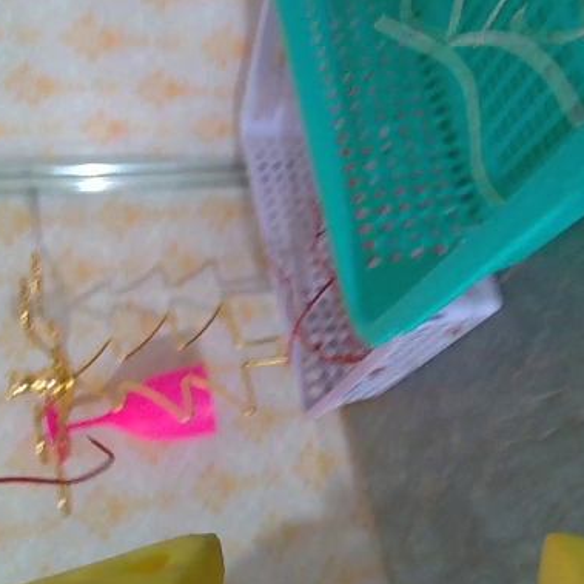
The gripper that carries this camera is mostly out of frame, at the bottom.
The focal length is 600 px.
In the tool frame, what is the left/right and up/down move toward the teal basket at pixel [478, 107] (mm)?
Jog 61 mm to the right and 37 mm up.
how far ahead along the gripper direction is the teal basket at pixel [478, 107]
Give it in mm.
The teal basket at pixel [478, 107]: 336 mm.
